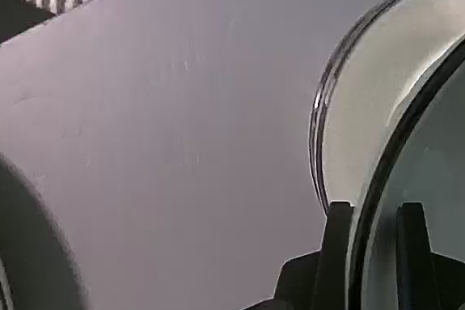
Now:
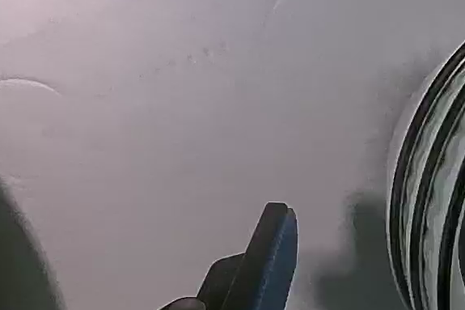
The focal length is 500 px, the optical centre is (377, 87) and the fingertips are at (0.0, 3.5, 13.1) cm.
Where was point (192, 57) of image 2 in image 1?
[176, 70]
